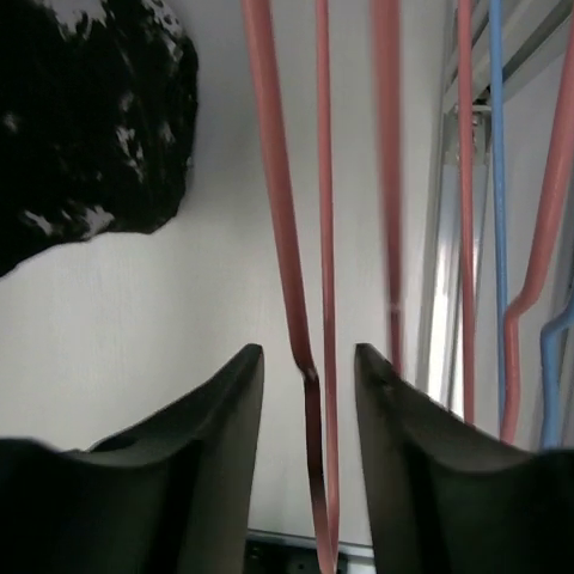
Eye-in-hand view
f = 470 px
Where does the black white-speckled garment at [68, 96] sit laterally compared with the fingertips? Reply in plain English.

Roughly 12.6 cm to the left for the black white-speckled garment.

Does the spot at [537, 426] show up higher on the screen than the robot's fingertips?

No.

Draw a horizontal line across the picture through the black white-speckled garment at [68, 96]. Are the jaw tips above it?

No.

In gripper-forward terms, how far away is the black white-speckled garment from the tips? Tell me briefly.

Roughly 15.2 cm ahead of the tips.

